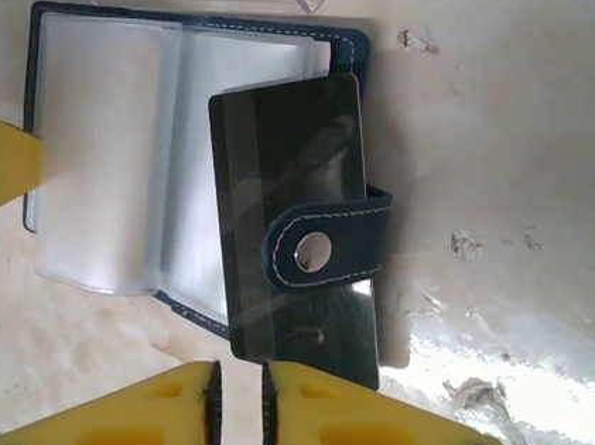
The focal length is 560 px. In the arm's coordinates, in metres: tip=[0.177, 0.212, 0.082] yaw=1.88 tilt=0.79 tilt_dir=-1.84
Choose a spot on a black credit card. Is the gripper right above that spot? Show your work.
Black credit card: at (296, 157)
Going straight down, the gripper lands at: (415, 297)
Gap right in the image: about -0.031 m
Gap up in the image: about 0.037 m
Image right, in the arm's axes = (cos(yaw), sin(yaw)) = (cos(1.88), sin(1.88)) = (-0.304, 0.953)
Image up, in the arm's axes = (-sin(yaw), cos(yaw)) = (-0.953, -0.304)
Move = gap right * image right + gap up * image up = -0.031 * (-0.304, 0.953) + 0.037 * (-0.953, -0.304) = (-0.026, -0.041) m
Goal = tip + move = (0.177, 0.212) + (-0.026, -0.041) = (0.151, 0.171) m
Distance to move = sqrt((-0.026)^2 + (-0.041)^2) = 0.049 m
Lined up (within 0.02 m)? 0.049 >= 0.02, so no
